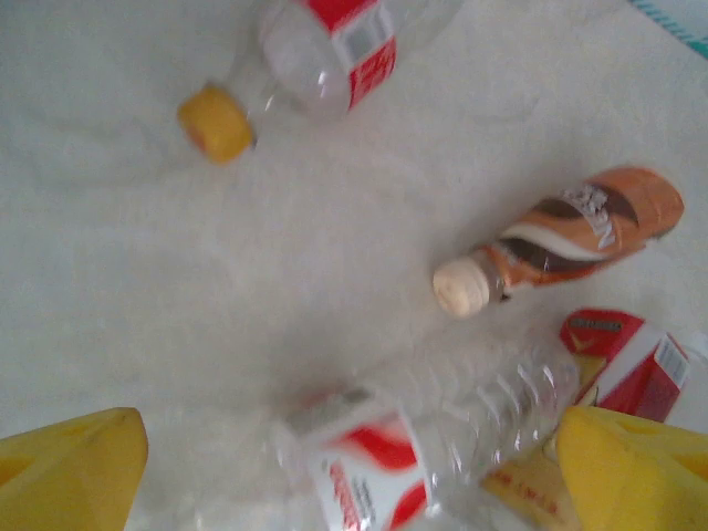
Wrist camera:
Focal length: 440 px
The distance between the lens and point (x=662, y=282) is thirty-seven centimetres.
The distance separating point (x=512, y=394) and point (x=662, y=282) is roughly twenty-four centimetres.
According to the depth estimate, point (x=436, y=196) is twenty-seven centimetres from the camera.
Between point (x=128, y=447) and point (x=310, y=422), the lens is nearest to point (x=128, y=447).
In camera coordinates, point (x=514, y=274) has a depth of twenty-four centimetres.
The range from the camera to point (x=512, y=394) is twenty-one centimetres.
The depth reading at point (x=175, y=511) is twenty centimetres.
